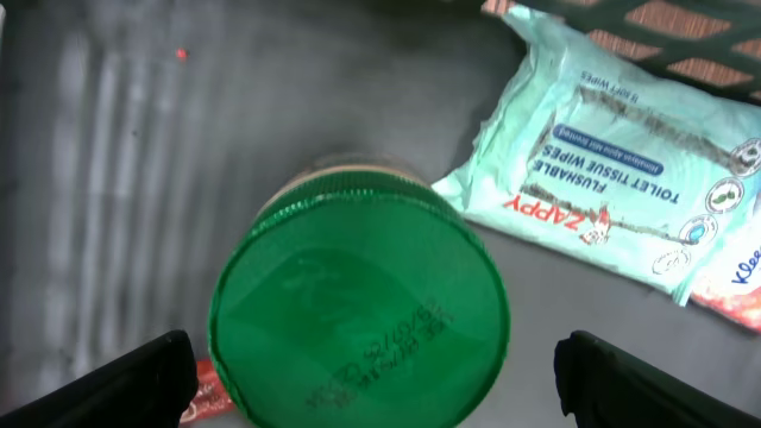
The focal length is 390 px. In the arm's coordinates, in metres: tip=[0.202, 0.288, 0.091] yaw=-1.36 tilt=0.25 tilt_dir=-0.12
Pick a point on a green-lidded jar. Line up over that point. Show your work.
Green-lidded jar: pixel (360, 314)
Where the gripper would land: (378, 351)
Error right in the image ≈ -0.004 m
Error up in the image ≈ 0.017 m
Image right, in the arm's axes = (cos(yaw), sin(yaw)) = (cos(-1.36), sin(-1.36)) = (0.209, -0.978)
Image up, in the arm's axes = (-sin(yaw), cos(yaw)) = (0.978, 0.209)
Move = error right × image right + error up × image up = -0.004 × (0.209, -0.978) + 0.017 × (0.978, 0.209) = (0.016, 0.007) m
New position = tip + move = (0.202, 0.288) + (0.016, 0.007) = (0.218, 0.295) m
Length of the move = √(0.016² + 0.007²) = 0.017 m
Already lined up (within 0.02 m)? 0.017 < 0.02, so yes
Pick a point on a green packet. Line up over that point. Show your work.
Green packet: pixel (609, 171)
Where the gripper would land: (378, 351)
Error right in the image ≈ 0.084 m
Error up in the image ≈ 0.039 m
Image right, in the arm's axes = (cos(yaw), sin(yaw)) = (cos(-1.36), sin(-1.36)) = (0.209, -0.978)
Image up, in the arm's axes = (-sin(yaw), cos(yaw)) = (0.978, 0.209)
Move = error right × image right + error up × image up = 0.084 × (0.209, -0.978) + 0.039 × (0.978, 0.209) = (0.056, -0.074) m
New position = tip + move = (0.202, 0.288) + (0.056, -0.074) = (0.258, 0.214) m
Length of the move = √(0.056² + (-0.074)²) = 0.093 m
Already lined up (within 0.02 m)? 0.093 ≥ 0.02, so no
